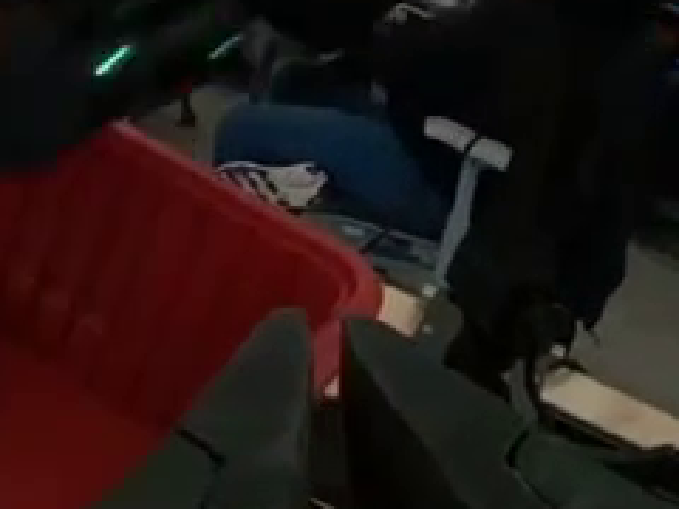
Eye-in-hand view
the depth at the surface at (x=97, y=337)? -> The camera is 25.2 in from the surface at (x=97, y=337).
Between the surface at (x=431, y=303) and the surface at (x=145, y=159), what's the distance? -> Roughly 17.8 in in a straight line.
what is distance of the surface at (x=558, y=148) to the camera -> It's roughly 27.9 in from the lens.
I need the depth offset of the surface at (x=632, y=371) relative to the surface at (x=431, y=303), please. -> The surface at (x=632, y=371) is farther by 84.2 in.
